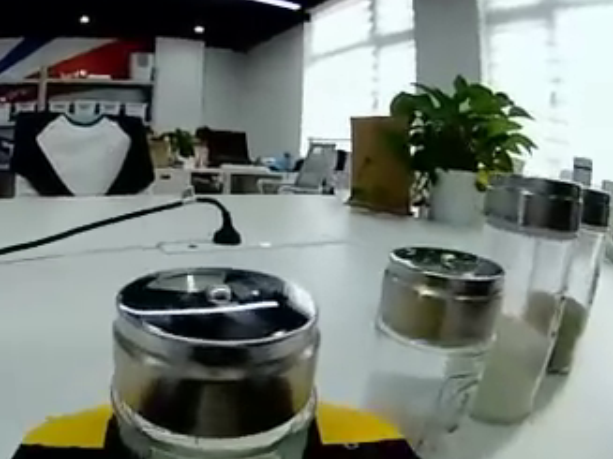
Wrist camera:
Nearer to camera: pixel (x=355, y=450), or pixel (x=209, y=96)?
Answer:
pixel (x=355, y=450)
Which is more close to camera, pixel (x=270, y=197) or the seasoning bottle at (x=214, y=418)?
Answer:
seasoning bottle at (x=214, y=418)
Would pixel (x=323, y=229) be more than 1000 mm from the camera in this shot? Answer yes or no.
Answer:
no
